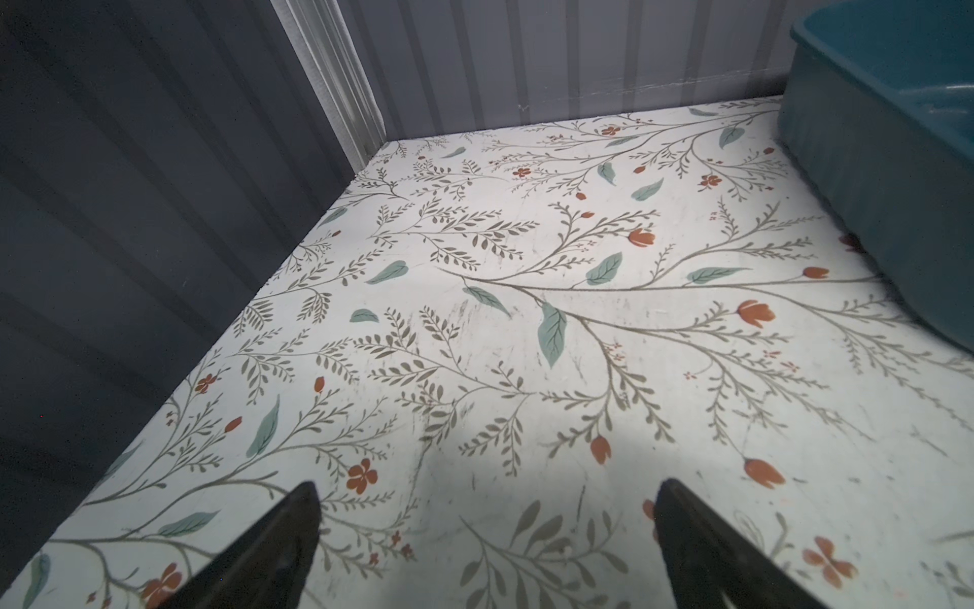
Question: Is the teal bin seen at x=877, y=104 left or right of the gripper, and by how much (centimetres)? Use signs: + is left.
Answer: -17

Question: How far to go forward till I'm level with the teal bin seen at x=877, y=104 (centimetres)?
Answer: 11

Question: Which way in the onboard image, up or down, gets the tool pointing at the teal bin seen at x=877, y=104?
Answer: up

